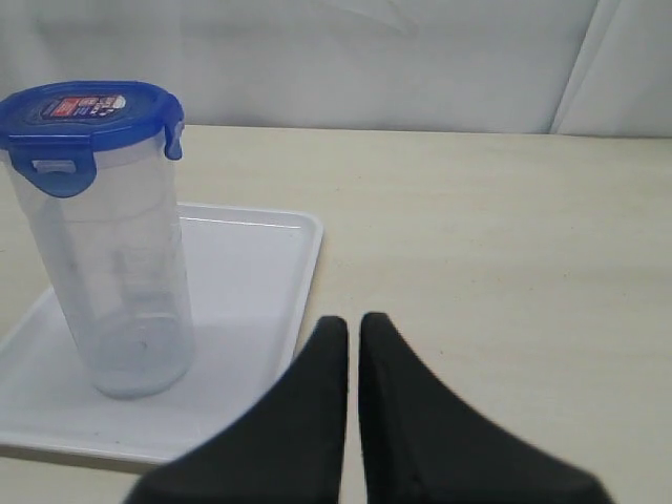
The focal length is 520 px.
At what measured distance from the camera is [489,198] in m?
0.56

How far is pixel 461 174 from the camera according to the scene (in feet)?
1.98

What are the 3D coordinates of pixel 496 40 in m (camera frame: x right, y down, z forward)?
(0.186, -0.221, 0.602)

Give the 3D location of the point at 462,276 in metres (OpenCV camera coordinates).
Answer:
(0.109, 0.038, 0.441)

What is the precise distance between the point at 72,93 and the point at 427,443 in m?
0.27

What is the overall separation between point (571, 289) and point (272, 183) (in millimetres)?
313

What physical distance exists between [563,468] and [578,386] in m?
0.33

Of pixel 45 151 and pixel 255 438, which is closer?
pixel 255 438

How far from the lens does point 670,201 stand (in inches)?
22.42

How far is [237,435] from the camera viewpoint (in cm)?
6.7

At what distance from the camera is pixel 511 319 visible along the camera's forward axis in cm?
39.9

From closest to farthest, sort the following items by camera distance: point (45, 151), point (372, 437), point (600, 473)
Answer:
point (372, 437) < point (45, 151) < point (600, 473)

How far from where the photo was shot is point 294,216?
1.626ft

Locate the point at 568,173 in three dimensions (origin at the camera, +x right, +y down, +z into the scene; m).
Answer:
(0.276, -0.069, 0.616)

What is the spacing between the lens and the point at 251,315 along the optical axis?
15.40 inches

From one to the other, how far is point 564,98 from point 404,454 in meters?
0.68

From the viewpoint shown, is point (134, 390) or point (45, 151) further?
point (134, 390)

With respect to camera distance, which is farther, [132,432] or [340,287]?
[340,287]

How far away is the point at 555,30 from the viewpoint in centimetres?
59.4

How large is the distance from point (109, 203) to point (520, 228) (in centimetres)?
38.8

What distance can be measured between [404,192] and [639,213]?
0.24 metres

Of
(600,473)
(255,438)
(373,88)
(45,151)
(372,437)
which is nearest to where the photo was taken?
(255,438)

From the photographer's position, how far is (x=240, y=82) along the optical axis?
0.67 m
